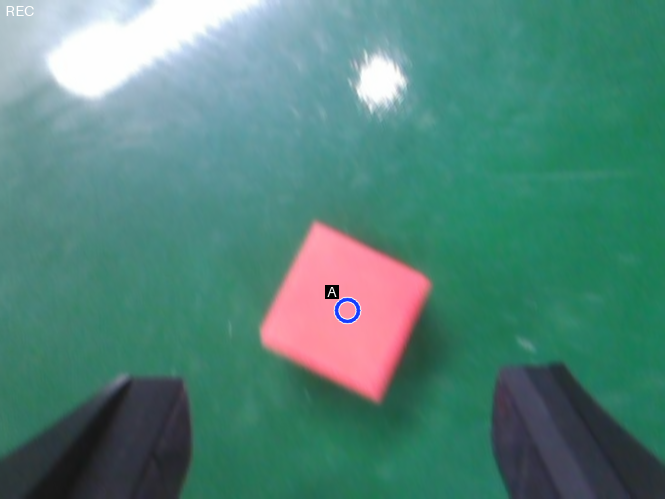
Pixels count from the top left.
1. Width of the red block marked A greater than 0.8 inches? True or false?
true
